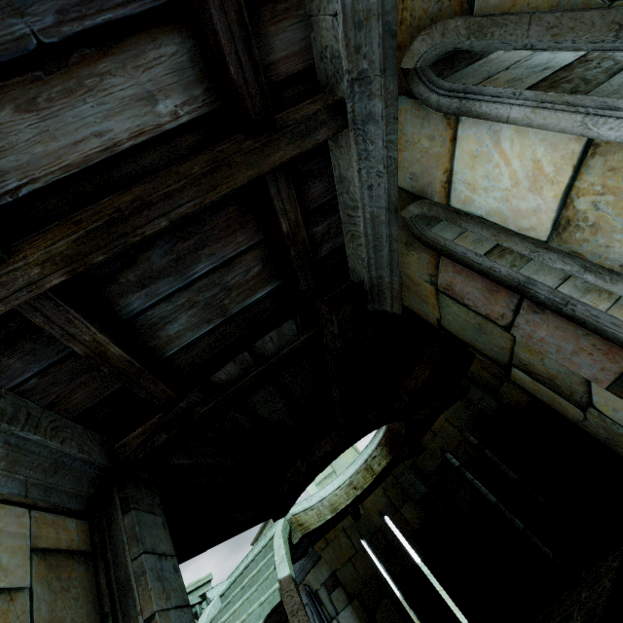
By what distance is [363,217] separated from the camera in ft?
8.93

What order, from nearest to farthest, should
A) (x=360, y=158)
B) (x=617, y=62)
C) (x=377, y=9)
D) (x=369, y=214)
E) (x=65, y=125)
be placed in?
(x=617, y=62) < (x=65, y=125) < (x=377, y=9) < (x=360, y=158) < (x=369, y=214)

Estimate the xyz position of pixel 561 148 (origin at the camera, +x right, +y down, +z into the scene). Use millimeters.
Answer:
(1124, -734, 1402)

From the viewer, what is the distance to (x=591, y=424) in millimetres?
2270

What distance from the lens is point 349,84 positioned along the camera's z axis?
6.53ft

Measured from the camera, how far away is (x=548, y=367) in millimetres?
2211

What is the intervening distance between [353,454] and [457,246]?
9.89 meters

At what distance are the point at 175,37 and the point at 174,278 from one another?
1.43 m

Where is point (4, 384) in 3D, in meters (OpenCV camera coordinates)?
(-2.04, 0.49, 2.07)

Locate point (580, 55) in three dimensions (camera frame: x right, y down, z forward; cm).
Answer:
(130, -123, 150)

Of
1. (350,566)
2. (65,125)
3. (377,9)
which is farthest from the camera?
(350,566)

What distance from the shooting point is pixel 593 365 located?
189cm

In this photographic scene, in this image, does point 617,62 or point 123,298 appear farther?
point 123,298

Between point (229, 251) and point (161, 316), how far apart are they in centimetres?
75

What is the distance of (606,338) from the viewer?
1.68 meters

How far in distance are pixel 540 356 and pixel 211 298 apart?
8.34ft

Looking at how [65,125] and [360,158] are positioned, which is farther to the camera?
[360,158]

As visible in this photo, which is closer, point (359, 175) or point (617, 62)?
point (617, 62)

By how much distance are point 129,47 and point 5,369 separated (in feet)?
6.78

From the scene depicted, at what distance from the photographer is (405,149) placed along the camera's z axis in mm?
2121

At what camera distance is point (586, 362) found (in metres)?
1.92

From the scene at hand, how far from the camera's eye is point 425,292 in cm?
291

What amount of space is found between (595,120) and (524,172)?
370mm
